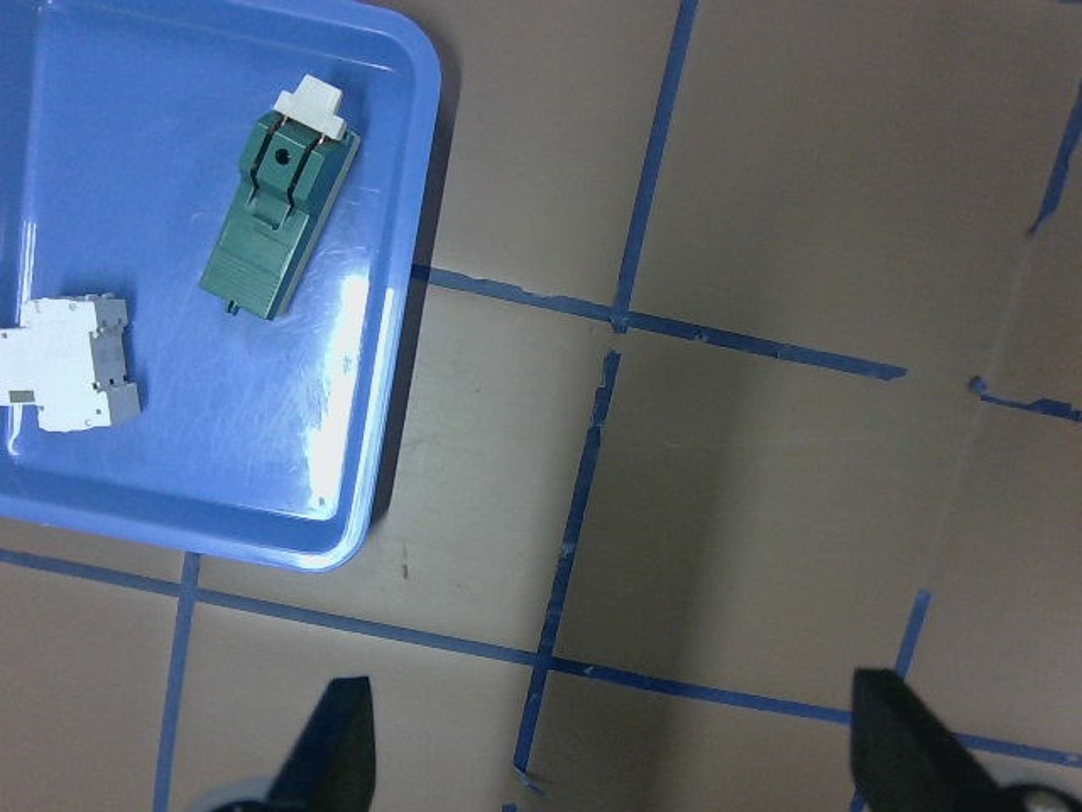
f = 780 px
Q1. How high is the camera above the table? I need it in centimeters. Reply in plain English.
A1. The camera is at 49.2 centimetres.

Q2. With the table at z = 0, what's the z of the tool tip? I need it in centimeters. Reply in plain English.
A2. The drop is 34.5 centimetres.

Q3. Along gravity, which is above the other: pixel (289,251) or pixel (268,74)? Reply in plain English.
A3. It's pixel (289,251).

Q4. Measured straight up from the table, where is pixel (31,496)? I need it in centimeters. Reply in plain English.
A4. It's 2.3 centimetres up.

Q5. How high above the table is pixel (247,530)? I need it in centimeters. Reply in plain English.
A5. Its height is 1.7 centimetres.

